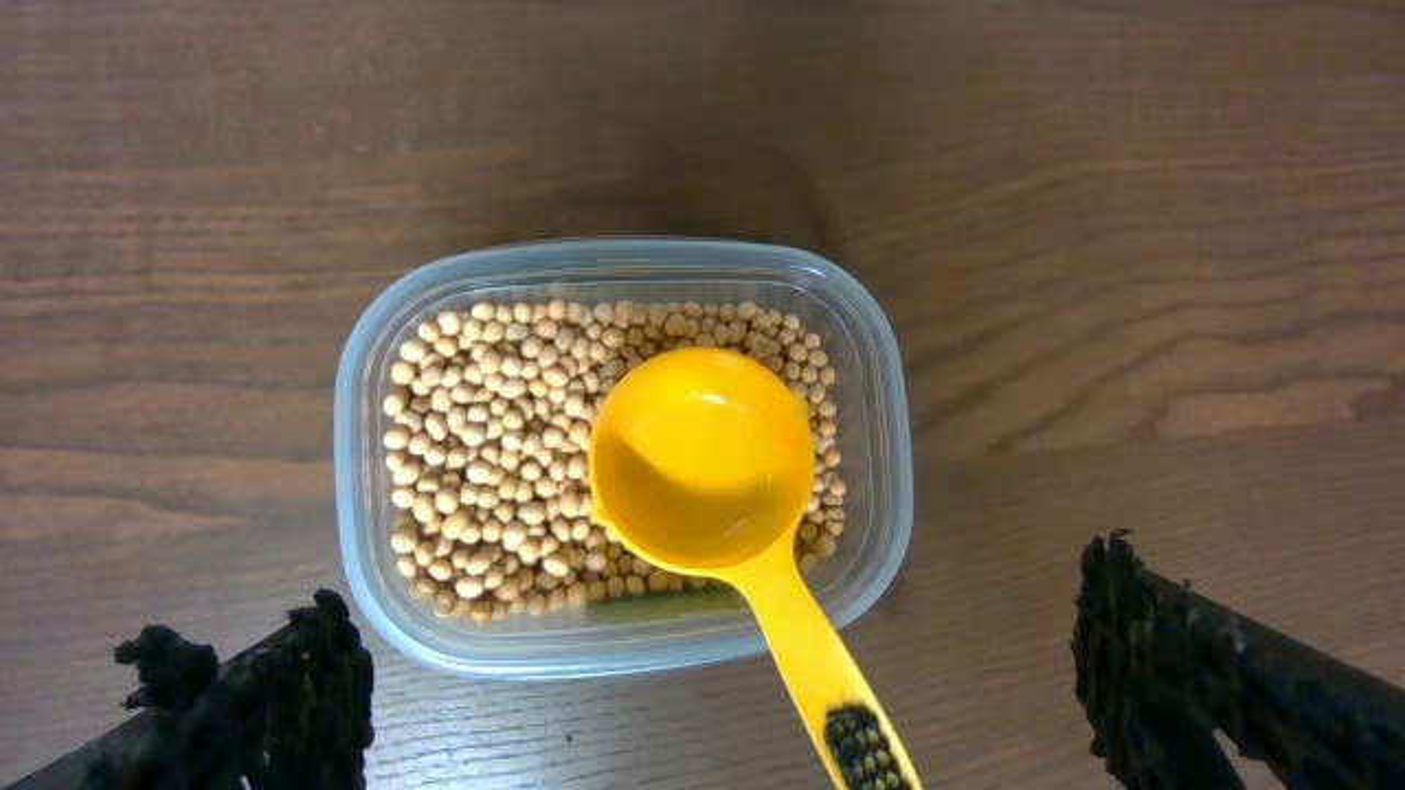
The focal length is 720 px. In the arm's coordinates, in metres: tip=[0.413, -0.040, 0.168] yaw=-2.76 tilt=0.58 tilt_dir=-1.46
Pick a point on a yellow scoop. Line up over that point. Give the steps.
Yellow scoop: at (699, 439)
Where the gripper would land: (625, 555)
Offset right in the picture: about 0.020 m
Offset up in the picture: about 0.035 m
Picture right, in the arm's axes = (cos(yaw), sin(yaw)) = (cos(-2.76), sin(-2.76)) = (-0.928, -0.372)
Picture up, in the arm's axes = (-sin(yaw), cos(yaw)) = (0.372, -0.928)
Move = offset right * picture right + offset up * picture up = 0.020 * (-0.928, -0.372) + 0.035 * (0.372, -0.928) = (-0.006, -0.040) m
Goal = tip + move = (0.413, -0.040) + (-0.006, -0.040) = (0.407, -0.080) m
Length of the move = sqrt((-0.006)^2 + (-0.040)^2) = 0.040 m
Lined up to begin with (within 0.02 m)? 0.040 >= 0.02, so no
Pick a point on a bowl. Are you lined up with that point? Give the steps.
Bowl: at (666, 633)
Where the gripper would land: (625, 555)
Offset right in the picture: about 0.011 m
Offset up in the picture: about -0.021 m
Picture right, in the arm's axes = (cos(yaw), sin(yaw)) = (cos(-2.76), sin(-2.76)) = (-0.928, -0.372)
Picture up, in the arm's axes = (-sin(yaw), cos(yaw)) = (0.372, -0.928)
Move = offset right * picture right + offset up * picture up = 0.011 * (-0.928, -0.372) + (-0.021) * (0.372, -0.928) = (-0.018, 0.015) m
Goal = tip + move = (0.413, -0.040) + (-0.018, 0.015) = (0.395, -0.025) m
Length of the move = sqrt((-0.018)^2 + 0.015^2) = 0.023 m
Lined up (within 0.02 m)? 0.023 >= 0.02, so no
